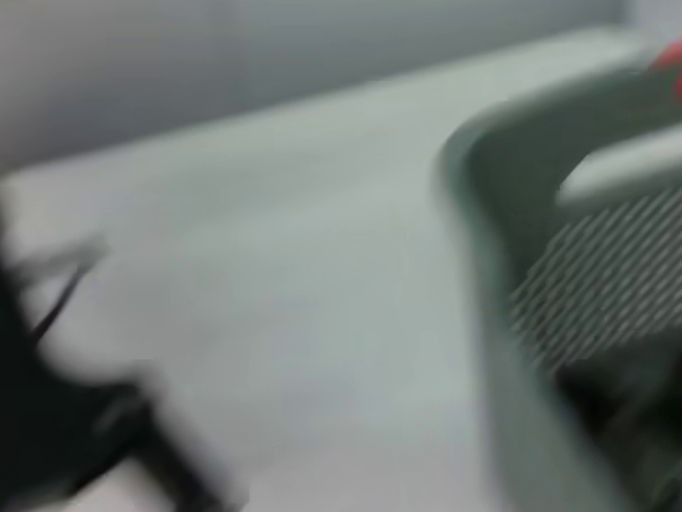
Please determine how far apart the spot at column 277, row 128 and the spot at column 463, row 369 are. Report lengths in centimetres. Round it. Answer: 25 cm
Say the depth of the spot at column 451, row 230. Report lengths in centimetres. Round it. Answer: 64 cm
From the camera, how far is the spot at column 410, row 322, in centimetres? Round it. Answer: 59 cm
How much distance separates the camera from the spot at column 668, row 428, in centimetres? Round it. Answer: 51 cm
What's the distance to the spot at column 375, row 469 from the camera position, in centimetres? Round it. Answer: 53 cm
depth of the spot at column 277, row 128
Report lengths in centimetres. Round it. Answer: 73 cm
Find the distance between the spot at column 463, row 369 and the camera. Report lengths in centimetres. Round it. Answer: 57 cm
